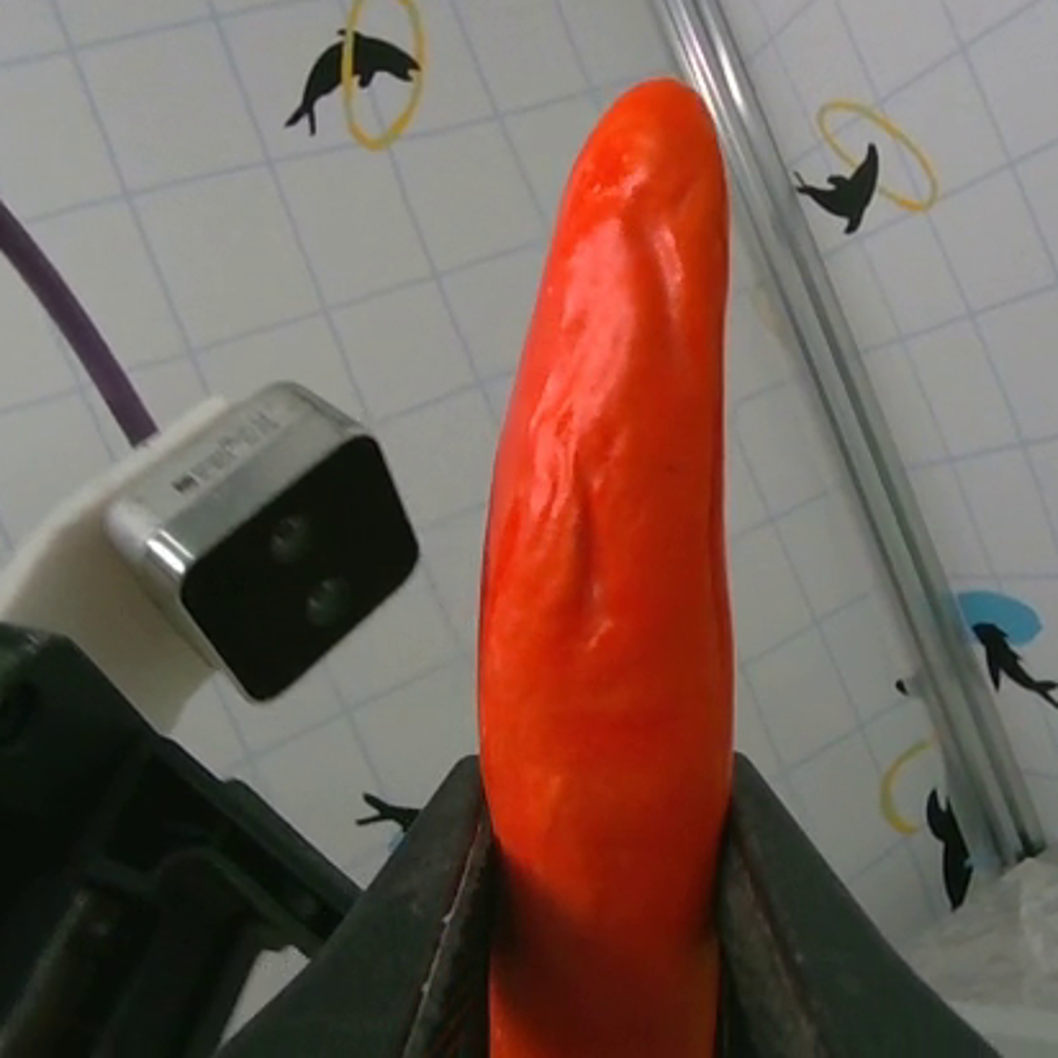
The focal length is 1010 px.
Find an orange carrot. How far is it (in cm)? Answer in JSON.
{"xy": [604, 571], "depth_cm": 7.5}
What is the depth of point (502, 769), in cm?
7.7
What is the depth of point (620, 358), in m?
0.07
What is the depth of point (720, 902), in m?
0.08
